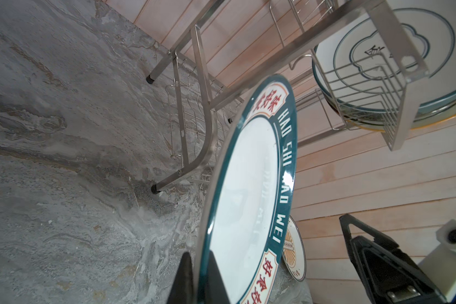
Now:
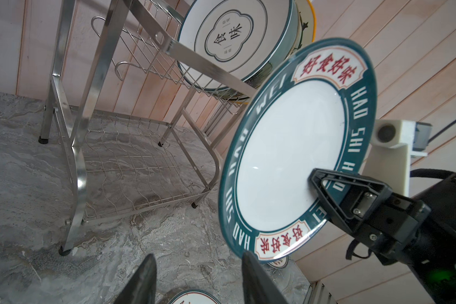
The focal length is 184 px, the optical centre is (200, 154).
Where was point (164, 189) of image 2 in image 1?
hidden
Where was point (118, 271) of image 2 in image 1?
[186, 224]
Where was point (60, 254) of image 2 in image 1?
[152, 191]
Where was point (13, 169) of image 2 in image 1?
[128, 99]
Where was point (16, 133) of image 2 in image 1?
[132, 65]
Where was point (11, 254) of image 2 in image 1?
[122, 175]
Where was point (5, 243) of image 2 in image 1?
[119, 164]
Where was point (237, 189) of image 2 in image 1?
moved
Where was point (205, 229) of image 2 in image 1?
hidden
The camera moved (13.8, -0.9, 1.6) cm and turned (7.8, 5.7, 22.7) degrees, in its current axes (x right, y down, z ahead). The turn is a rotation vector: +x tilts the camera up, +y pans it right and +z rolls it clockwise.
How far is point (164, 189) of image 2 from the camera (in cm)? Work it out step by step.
In image 1: hidden, so can't triangulate
Estimated depth ≈ 49.0 cm
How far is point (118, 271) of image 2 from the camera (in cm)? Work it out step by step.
In image 1: (186, 224)
Lens distortion: small, but non-square pixels can throw off triangulation
Estimated depth ≈ 31.0 cm
